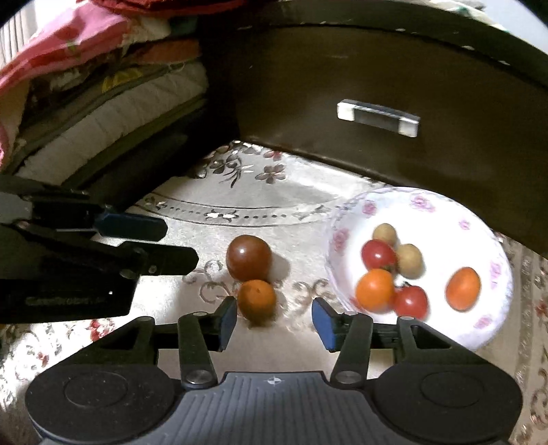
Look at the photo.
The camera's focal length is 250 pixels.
- What's the depth of the small orange fruit at (257, 301) in this frame? (in millimetres) Use a full sentence.
- Looking through the camera, the small orange fruit at (257, 301) is about 186mm away.
- Find the depth of the white flowered plate at (445, 212). (in millimetres) Use a full sentence.
- The camera sees the white flowered plate at (445, 212) at a depth of 224mm.
- Could you work out the distance between the small orange fruit at (257, 301) and the white flowered plate at (445, 212)? (in millimetres) Use a full sentence.
- Going straight from the small orange fruit at (257, 301) to the white flowered plate at (445, 212) covers 210mm.
- From where the camera stands, is the dark red tomato at (248, 257) or the spot at pixel (253, 222) closer? Use a full sentence.
- Of the dark red tomato at (248, 257) and the spot at pixel (253, 222), the lower depth value goes to the dark red tomato at (248, 257).
- Between the spot at pixel (363, 335) and the spot at pixel (128, 121), which is further from where the shot was taken? Use a full sentence.
- Between the spot at pixel (128, 121) and the spot at pixel (363, 335), the one lying at greater depth is the spot at pixel (128, 121).
- What's the as-the-crow-flies distance from the dark red tomato at (248, 257) to the spot at pixel (128, 121)? (in millimetres) Use a full sentence.
- Taking depth into account, the dark red tomato at (248, 257) and the spot at pixel (128, 121) are 264mm apart.
- What's the camera's distance to the spot at pixel (430, 173)? (in millimetres) Use a full sentence.
- The spot at pixel (430, 173) appears at a camera distance of 244mm.
